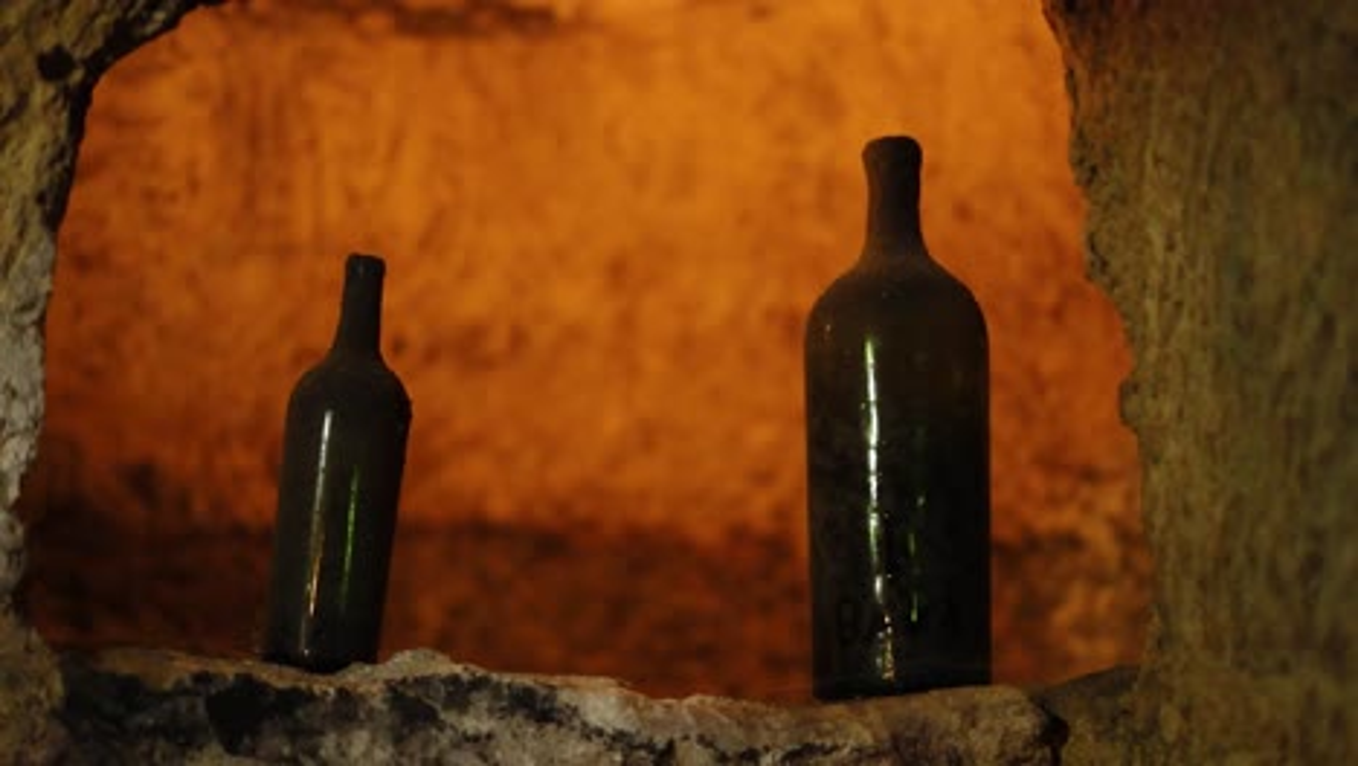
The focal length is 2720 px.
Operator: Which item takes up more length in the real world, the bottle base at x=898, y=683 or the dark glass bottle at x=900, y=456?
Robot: The dark glass bottle comes out bigger.
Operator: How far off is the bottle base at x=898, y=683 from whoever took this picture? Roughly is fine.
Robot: Around 6 feet.
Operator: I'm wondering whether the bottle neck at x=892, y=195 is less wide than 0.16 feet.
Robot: Yes
